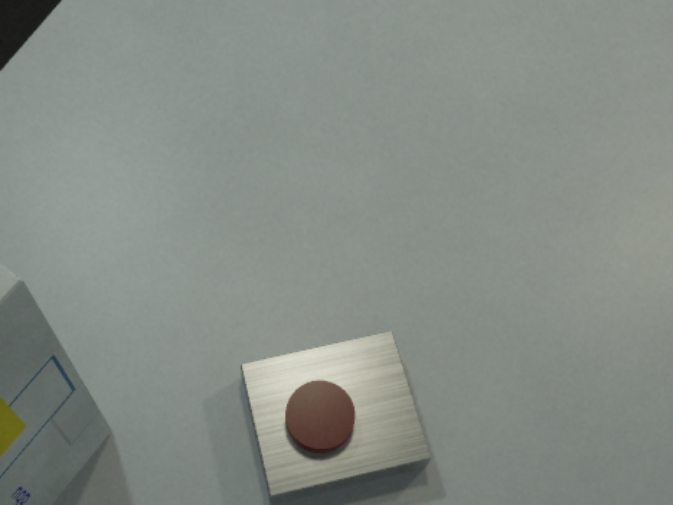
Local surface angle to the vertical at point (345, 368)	90°
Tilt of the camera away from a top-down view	26°
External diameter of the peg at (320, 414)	3.1 cm
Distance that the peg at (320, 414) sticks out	0.8 cm
